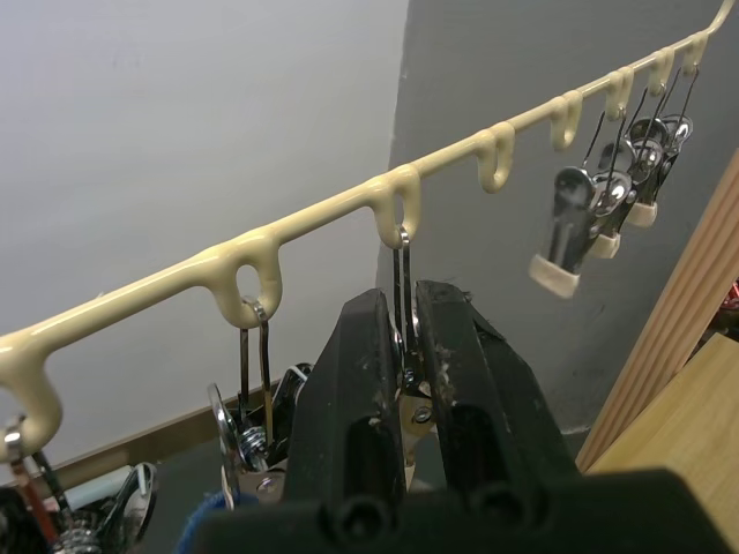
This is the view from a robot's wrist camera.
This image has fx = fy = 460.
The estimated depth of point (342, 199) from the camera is 10 centimeters.
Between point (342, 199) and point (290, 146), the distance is 72 centimeters.
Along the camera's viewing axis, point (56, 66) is 54 centimeters out.
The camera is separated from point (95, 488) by 86 centimeters.
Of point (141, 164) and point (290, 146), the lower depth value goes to point (141, 164).
